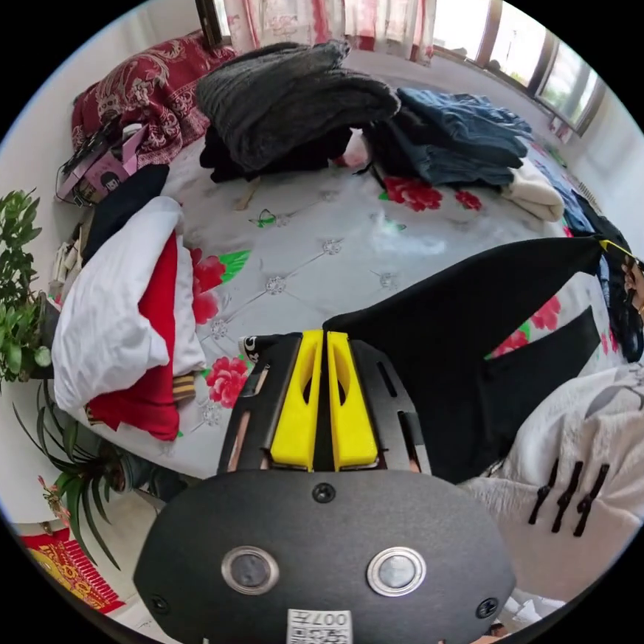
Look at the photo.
the spot at [361, 440] or the spot at [357, 215] nearer camera = the spot at [361, 440]
the spot at [234, 221] farther than the spot at [458, 417] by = 0.125 m
the spot at [238, 240] distance from viewpoint = 0.370 m
the spot at [288, 284] camera depth = 0.339 m
the spot at [403, 194] distance to camera = 0.399 m
straight-line distance the spot at [361, 440] to the spot at [403, 194] = 0.502 m
